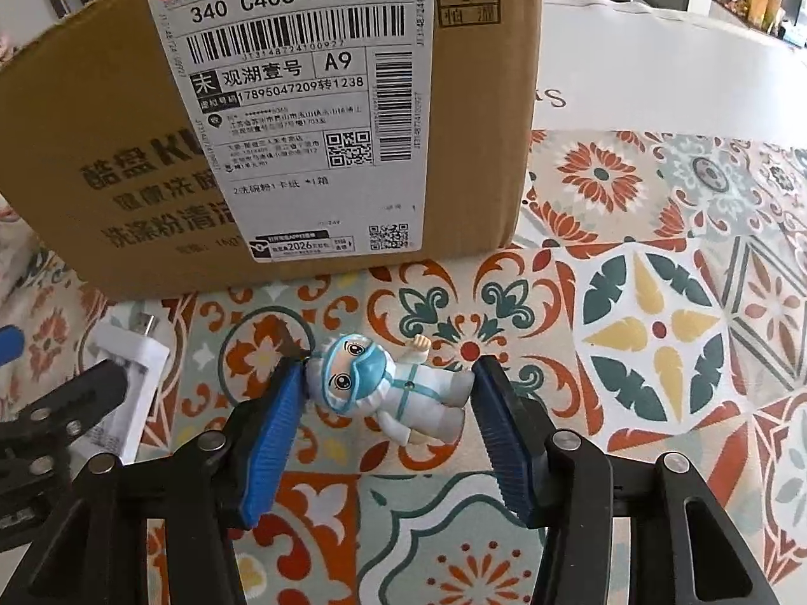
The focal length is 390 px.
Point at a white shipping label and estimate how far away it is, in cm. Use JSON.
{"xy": [298, 46], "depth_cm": 9.2}
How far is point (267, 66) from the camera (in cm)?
9.5
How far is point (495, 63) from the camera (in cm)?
10.0
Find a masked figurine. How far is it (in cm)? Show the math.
Location: (351, 376)
Opposite edges: (318, 346), (464, 414)
Apparent span = sqrt((464 - 318)**2 + (414 - 346)**2) = 161 px
Actual span ~ 4.7 cm
Distance = focal length * actual span / apparent span = 390 * 4.7 / 161 = 11.4 cm
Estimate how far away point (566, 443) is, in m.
0.069
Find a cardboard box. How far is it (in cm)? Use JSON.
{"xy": [75, 81], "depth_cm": 8.4}
